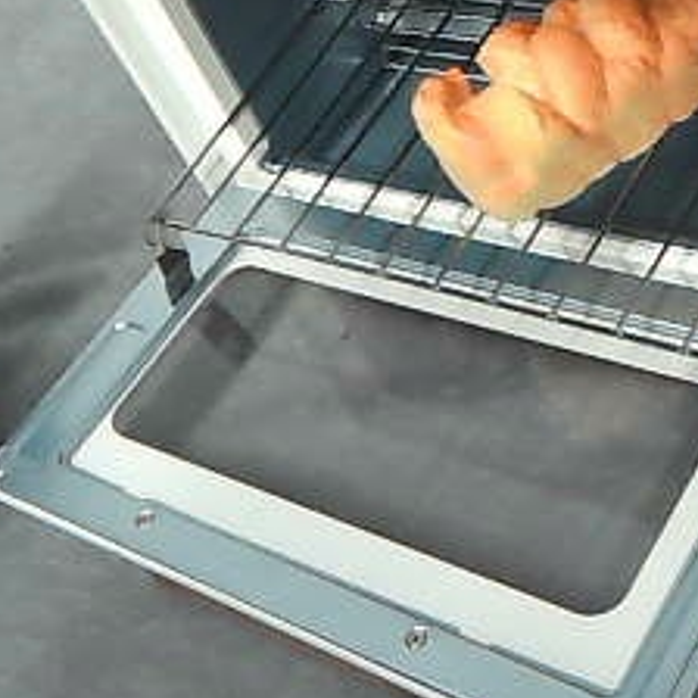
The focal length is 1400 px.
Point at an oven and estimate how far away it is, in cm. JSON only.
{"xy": [490, 456], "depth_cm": 50.8}
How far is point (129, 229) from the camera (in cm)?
66.6
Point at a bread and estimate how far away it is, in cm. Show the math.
Position in the image: (621, 60)
Edges: (543, 15), (633, 154)
Span in pixels = sqrt((633 - 543)^2 + (154 - 15)^2) = 166 px
True span: about 5.3 cm
Depth = focal length * true span / span in pixels = 1400 * 5.3 / 166 = 44.7 cm
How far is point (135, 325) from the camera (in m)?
0.56
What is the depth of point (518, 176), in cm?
44.3
